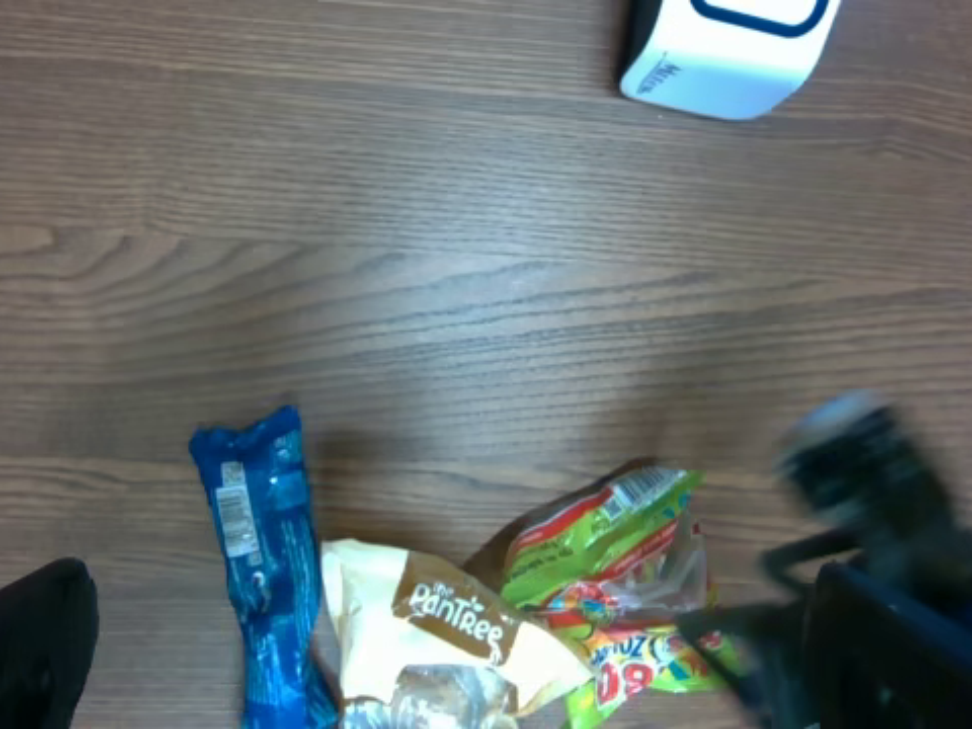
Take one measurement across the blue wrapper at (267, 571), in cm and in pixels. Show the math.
Real size ~ 4.7 cm
Edges: (227, 577), (318, 565)
Apparent size = sqrt((318 - 227)**2 + (577 - 565)**2) = 92 px
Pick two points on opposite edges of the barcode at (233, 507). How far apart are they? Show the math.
Real size ~ 5.0 cm
Edges: (225, 462), (243, 556)
Apparent size = sqrt((243 - 225)**2 + (556 - 462)**2) = 96 px
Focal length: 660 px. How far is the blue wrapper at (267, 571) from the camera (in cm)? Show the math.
Depth = focal length * real size / apparent size = 660 * 4.7 / 92 = 33.7 cm
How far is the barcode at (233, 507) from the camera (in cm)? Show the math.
Depth = focal length * real size / apparent size = 660 * 5.0 / 96 = 34.4 cm
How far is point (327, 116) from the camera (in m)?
0.363
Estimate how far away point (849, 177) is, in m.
0.404
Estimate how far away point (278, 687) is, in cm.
33.6
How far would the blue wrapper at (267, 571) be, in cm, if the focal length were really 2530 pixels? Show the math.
Depth = focal length * real size / apparent size = 2530 * 4.7 / 92 = 129.2 cm
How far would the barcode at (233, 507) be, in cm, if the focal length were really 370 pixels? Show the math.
Depth = focal length * real size / apparent size = 370 * 5.0 / 96 = 19.3 cm
